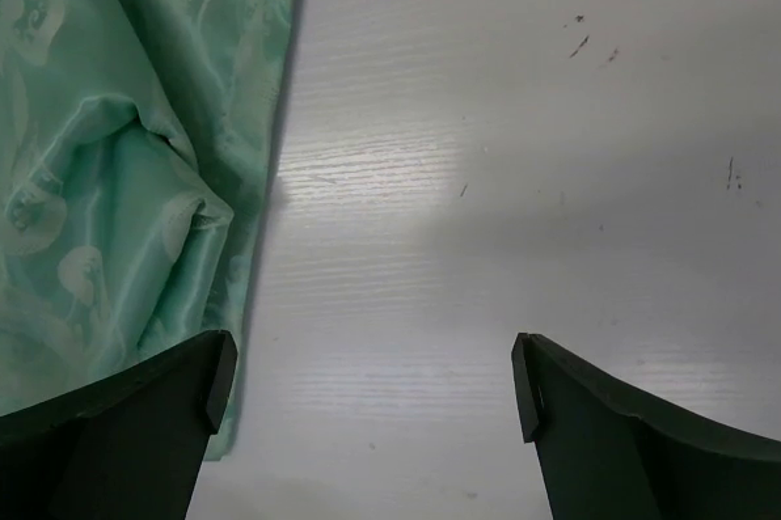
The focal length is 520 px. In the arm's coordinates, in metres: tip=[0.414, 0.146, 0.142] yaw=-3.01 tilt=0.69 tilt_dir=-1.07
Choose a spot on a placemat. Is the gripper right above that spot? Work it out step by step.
Placemat: at (91, 190)
Where the gripper would land: (449, 263)
Offset right in the picture ≈ -0.197 m
Offset up in the picture ≈ 0.034 m
Picture right, in the arm's axes = (cos(yaw), sin(yaw)) = (cos(-3.01), sin(-3.01)) = (-0.991, -0.131)
Picture up, in the arm's axes = (-sin(yaw), cos(yaw)) = (0.131, -0.991)
Move = offset right × picture right + offset up × picture up = -0.197 × (-0.991, -0.131) + 0.034 × (0.131, -0.991) = (0.200, -0.008) m
Goal = tip + move = (0.414, 0.146) + (0.200, -0.008) = (0.614, 0.138) m
Distance to move = √(0.200² + (-0.008)²) = 0.200 m
Lined up (within 0.02 m)? 0.200 ≥ 0.02, so no
